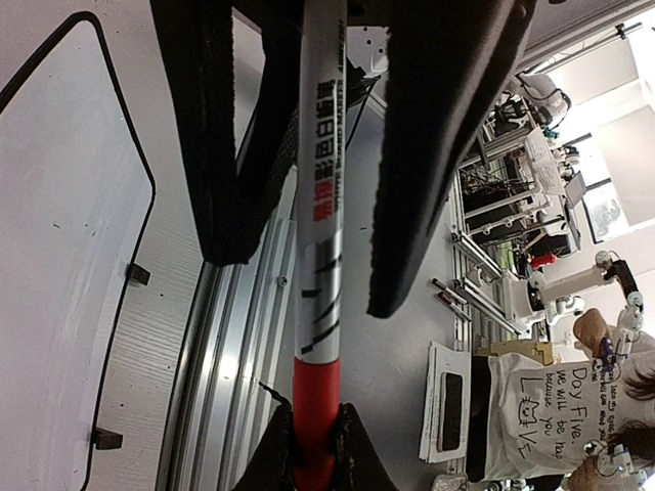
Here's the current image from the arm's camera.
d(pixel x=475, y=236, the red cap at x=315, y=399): 2433 mm.
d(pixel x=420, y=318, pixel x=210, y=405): 410 mm.
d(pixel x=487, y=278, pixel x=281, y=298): 664 mm.
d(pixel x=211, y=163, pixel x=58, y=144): 156 mm.
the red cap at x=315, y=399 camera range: 74 mm.
